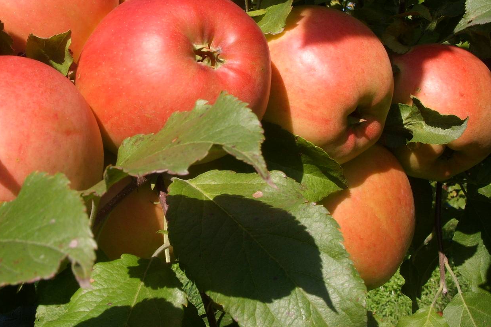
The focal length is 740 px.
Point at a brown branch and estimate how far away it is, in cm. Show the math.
Position in the image: (118, 200)
Endpoints: (92, 225), (142, 176)
Span in pixels = sqrt((142 - 92)^2 + (225 - 176)^2) = 70 px
Actual span: about 3.0 cm
Distance from the camera = focal length * actual span / span in pixels = 740 * 3.0 / 70 = 31.7 cm
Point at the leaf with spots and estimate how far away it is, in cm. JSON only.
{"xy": [24, 242], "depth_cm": 23.7}
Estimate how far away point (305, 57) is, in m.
0.368
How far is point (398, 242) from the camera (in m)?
0.396
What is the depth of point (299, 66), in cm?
36.8
